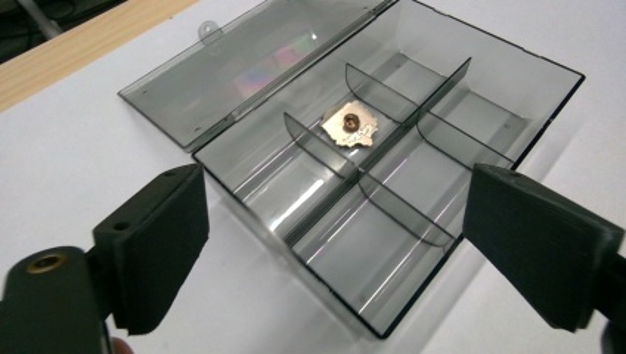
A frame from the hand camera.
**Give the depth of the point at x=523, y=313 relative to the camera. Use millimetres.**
159 mm or so.

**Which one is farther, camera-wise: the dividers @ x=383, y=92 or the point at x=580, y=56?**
I'd go with the point at x=580, y=56.

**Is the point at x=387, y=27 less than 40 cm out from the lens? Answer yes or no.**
Yes

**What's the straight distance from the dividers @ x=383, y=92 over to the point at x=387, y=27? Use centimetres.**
Looks like 5.7 cm.

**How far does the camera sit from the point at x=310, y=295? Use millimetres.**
About 169 mm from the camera.

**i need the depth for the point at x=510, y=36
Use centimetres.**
The point at x=510, y=36 sits about 26.0 cm away.

